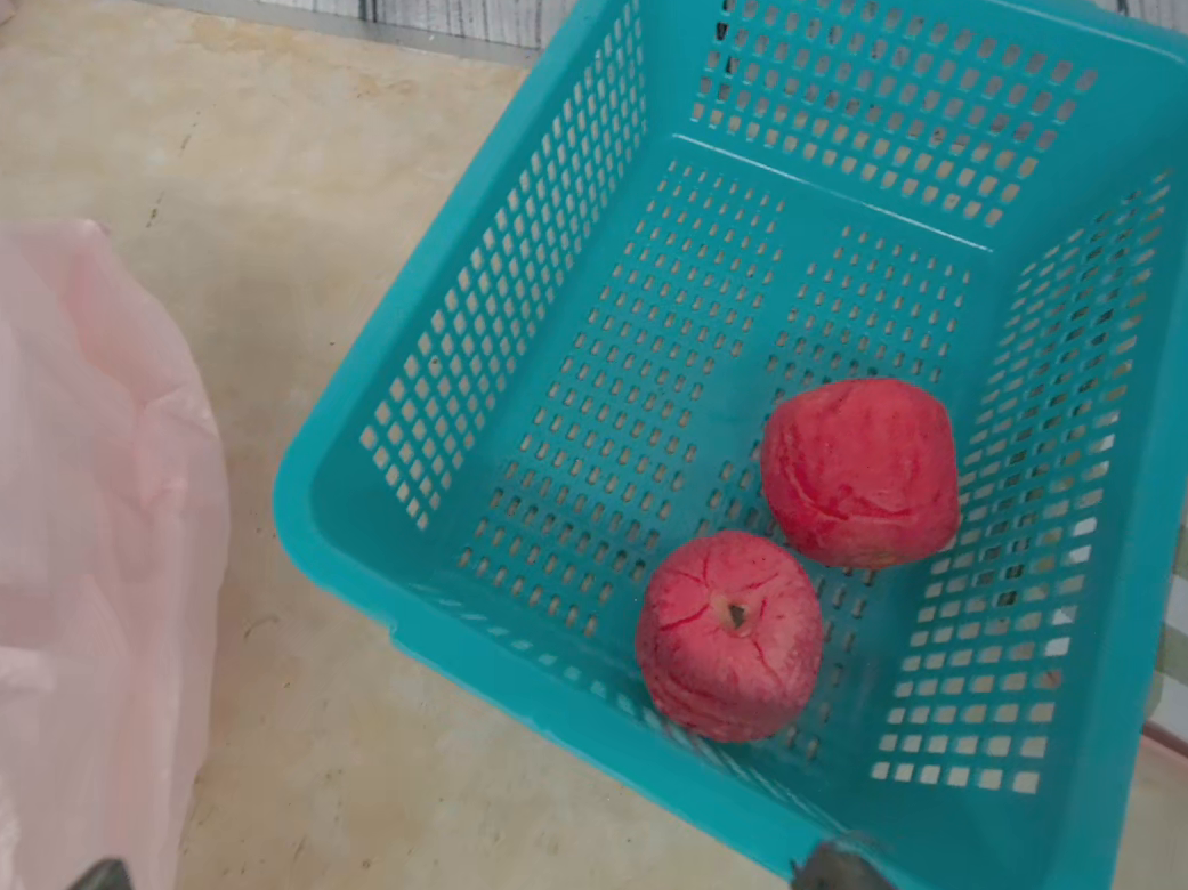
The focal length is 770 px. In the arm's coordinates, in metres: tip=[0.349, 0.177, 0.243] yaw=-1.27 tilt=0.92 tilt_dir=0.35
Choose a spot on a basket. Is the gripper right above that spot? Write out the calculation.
Basket: pixel (515, 275)
Where the gripper would land: (517, 845)
Error right in the picture: about 0.002 m
Error up in the picture: about 0.207 m
Picture right, in the arm's axes = (cos(yaw), sin(yaw)) = (cos(-1.27), sin(-1.27)) = (0.296, -0.955)
Picture up, in the arm's axes = (-sin(yaw), cos(yaw)) = (0.955, 0.296)
Move = error right * picture right + error up * picture up = 0.002 * (0.296, -0.955) + 0.207 * (0.955, 0.296) = (0.198, 0.059) m
Goal = tip + move = (0.349, 0.177) + (0.198, 0.059) = (0.547, 0.236) m
Length of the move = sqrt(0.198^2 + 0.059^2) = 0.207 m
Lined up (within 0.02 m)? 0.207 >= 0.02, so no
